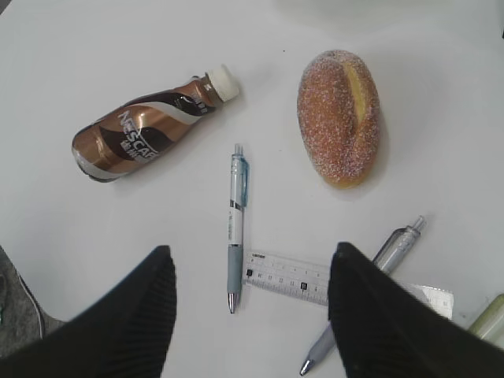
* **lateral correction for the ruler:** right
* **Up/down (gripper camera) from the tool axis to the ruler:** down
